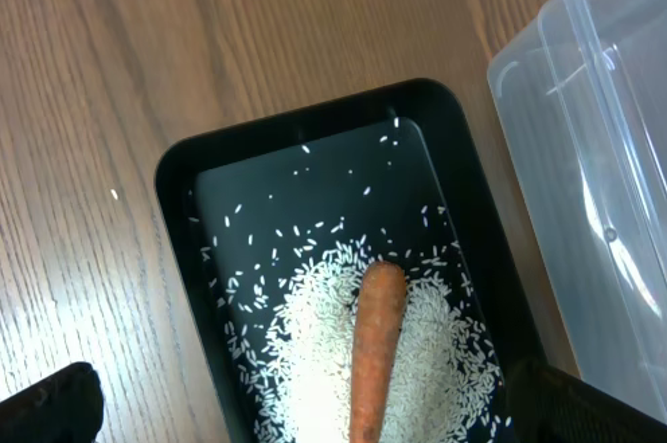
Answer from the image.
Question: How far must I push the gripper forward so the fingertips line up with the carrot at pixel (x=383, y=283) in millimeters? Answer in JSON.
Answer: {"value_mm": 148}

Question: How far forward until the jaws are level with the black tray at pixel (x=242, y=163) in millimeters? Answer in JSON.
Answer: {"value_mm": 201}

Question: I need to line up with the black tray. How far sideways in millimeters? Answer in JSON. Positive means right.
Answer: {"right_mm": -38}

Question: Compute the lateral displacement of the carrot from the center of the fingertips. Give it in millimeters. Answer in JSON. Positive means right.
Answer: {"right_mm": 49}

